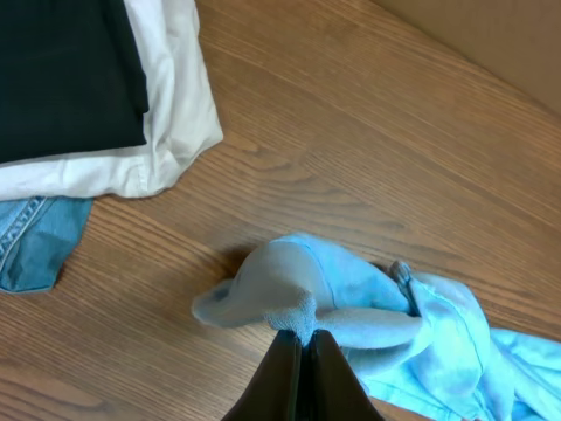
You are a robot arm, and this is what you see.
<question>Tell me the distance from the camera to the surface at x=167, y=336.</question>
<answer>Around 365 mm.</answer>
<question>Distance, the surface at x=57, y=192 to the surface at x=355, y=395?</question>
<answer>Around 338 mm, point to point.</answer>
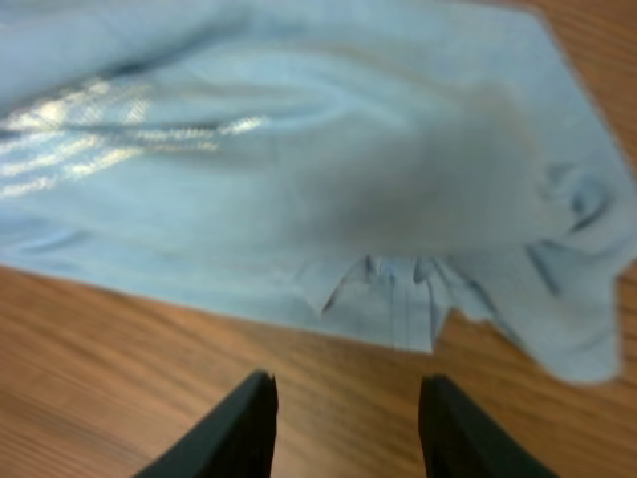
<question>Tell me the distance from the camera to the surface at x=577, y=348.</question>
<answer>Around 173 mm.</answer>
<question>Distance, the surface at x=447, y=327 to the surface at x=21, y=113?</question>
<answer>Around 211 mm, point to point.</answer>
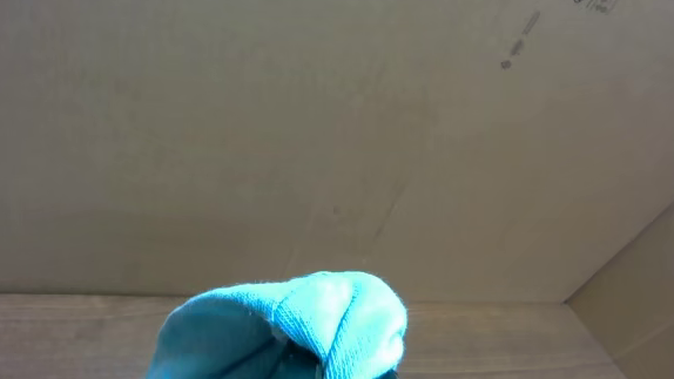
<question>Tell me the distance from the camera to the surface at x=497, y=166.</question>
<answer>Around 635 mm.</answer>
<question>Distance, the surface at x=52, y=310 to the surface at x=496, y=205?</question>
<answer>Around 764 mm, point to point.</answer>
